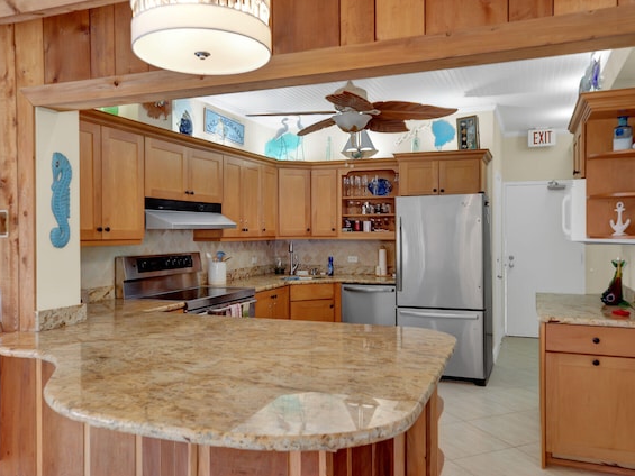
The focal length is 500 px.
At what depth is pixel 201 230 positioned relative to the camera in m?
4.60

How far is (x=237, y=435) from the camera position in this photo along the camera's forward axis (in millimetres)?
1155

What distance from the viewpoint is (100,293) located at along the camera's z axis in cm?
355

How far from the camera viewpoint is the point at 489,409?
4.03m

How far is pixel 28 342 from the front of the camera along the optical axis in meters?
2.16

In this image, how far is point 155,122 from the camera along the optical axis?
3958mm

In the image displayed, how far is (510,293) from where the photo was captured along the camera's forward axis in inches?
266

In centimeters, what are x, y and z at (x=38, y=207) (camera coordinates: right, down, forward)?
(-135, -15, 240)

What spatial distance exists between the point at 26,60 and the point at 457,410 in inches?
147

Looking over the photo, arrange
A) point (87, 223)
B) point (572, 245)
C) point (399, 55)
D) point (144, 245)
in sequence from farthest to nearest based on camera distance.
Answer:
point (572, 245) > point (144, 245) > point (87, 223) > point (399, 55)

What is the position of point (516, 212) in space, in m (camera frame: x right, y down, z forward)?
(2.64, -0.34, 6.67)

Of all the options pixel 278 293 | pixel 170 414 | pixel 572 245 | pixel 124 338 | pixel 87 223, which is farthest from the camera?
pixel 572 245

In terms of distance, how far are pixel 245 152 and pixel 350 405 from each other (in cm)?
392

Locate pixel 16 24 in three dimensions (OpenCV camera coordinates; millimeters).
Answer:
(-1477, -1050, 2432)

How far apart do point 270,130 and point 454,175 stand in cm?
236

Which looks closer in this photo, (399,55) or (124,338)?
(399,55)

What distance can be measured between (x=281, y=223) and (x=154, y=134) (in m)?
2.20

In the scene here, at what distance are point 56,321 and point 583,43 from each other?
2537 millimetres

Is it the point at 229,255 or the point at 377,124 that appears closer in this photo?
the point at 377,124

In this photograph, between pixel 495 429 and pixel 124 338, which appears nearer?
pixel 124 338

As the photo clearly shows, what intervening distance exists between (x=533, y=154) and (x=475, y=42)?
213 inches

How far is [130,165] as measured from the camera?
346 cm

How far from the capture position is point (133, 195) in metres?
3.49
